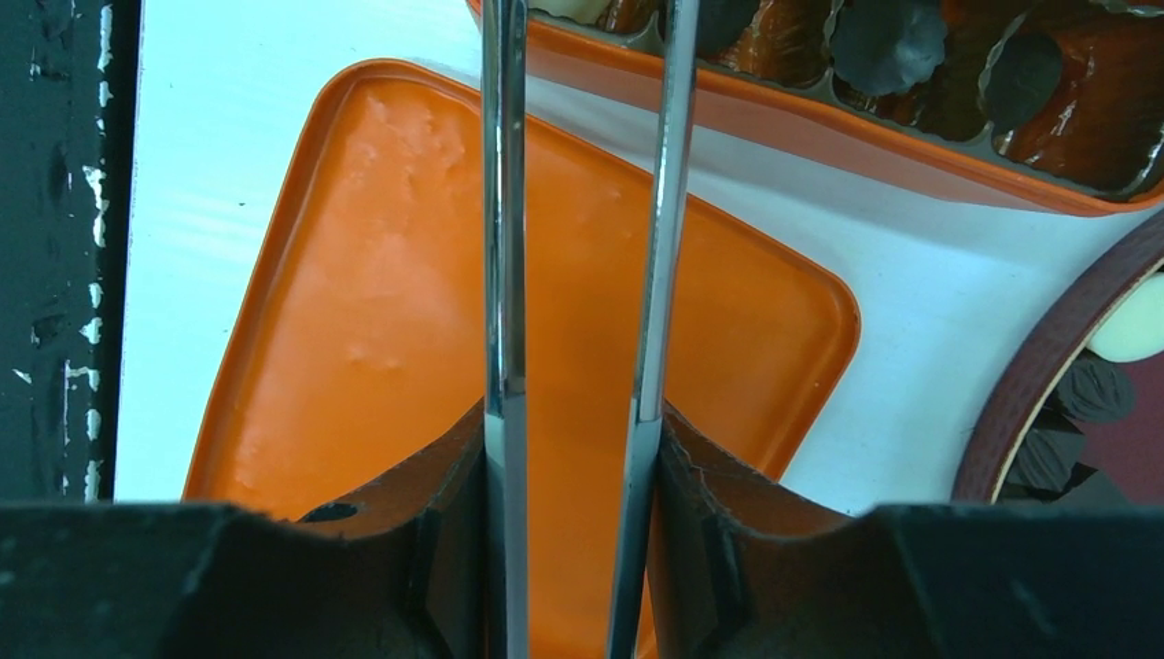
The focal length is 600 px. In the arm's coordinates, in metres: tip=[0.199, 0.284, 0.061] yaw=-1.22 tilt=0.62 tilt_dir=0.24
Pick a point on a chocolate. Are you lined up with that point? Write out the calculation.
Chocolate: at (1093, 394)
Going straight down, the gripper lands at: (561, 340)
Offset right in the image ≈ 0.179 m
Offset up in the image ≈ -0.017 m
Image right, in the arm's axes = (cos(yaw), sin(yaw)) = (cos(-1.22), sin(-1.22)) = (0.344, -0.939)
Image up, in the arm's axes = (-sin(yaw), cos(yaw)) = (0.939, 0.344)
Move = offset right · image right + offset up · image up = 0.179 · (0.344, -0.939) + (-0.017) · (0.939, 0.344) = (0.046, -0.174) m
New position = tip + move = (0.199, 0.284) + (0.046, -0.174) = (0.245, 0.110) m
Distance to move = √(0.046² + (-0.174)²) = 0.180 m
Lined up (within 0.02 m)? 0.180 ≥ 0.02, so no
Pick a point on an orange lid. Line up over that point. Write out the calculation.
Orange lid: at (353, 364)
Going straight down, the gripper lands at: (561, 340)
Offset right in the image ≈ -0.070 m
Offset up in the image ≈ -0.007 m
Image right, in the arm's axes = (cos(yaw), sin(yaw)) = (cos(-1.22), sin(-1.22)) = (0.344, -0.939)
Image up, in the arm's axes = (-sin(yaw), cos(yaw)) = (0.939, 0.344)
Move = offset right · image right + offset up · image up = -0.070 · (0.344, -0.939) + (-0.007) · (0.939, 0.344) = (-0.031, 0.063) m
New position = tip + move = (0.199, 0.284) + (-0.031, 0.063) = (0.168, 0.347) m
Distance to move = √((-0.031)² + 0.063²) = 0.070 m
Lined up already (within 0.02 m)? 0.070 ≥ 0.02, so no
